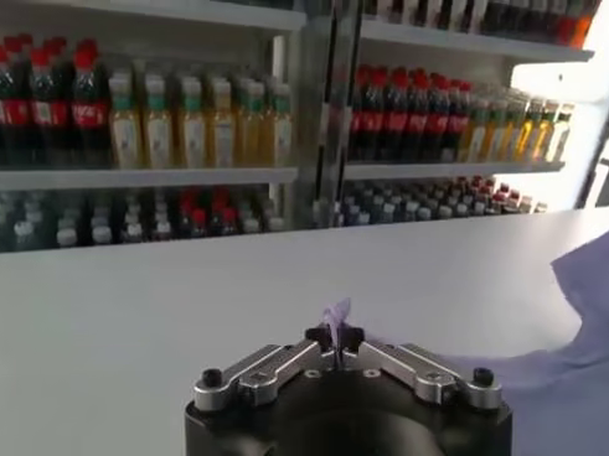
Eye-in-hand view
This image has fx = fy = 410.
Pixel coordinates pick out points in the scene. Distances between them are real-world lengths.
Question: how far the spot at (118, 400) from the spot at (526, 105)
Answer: approx 139.9 cm

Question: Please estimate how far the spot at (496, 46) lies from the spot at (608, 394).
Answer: That's roughly 108.4 cm.

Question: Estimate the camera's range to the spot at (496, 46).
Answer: Close to 113.6 cm.

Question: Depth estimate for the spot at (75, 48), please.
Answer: It's 105.8 cm away.

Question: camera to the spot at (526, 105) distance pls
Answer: About 128.3 cm from the camera.

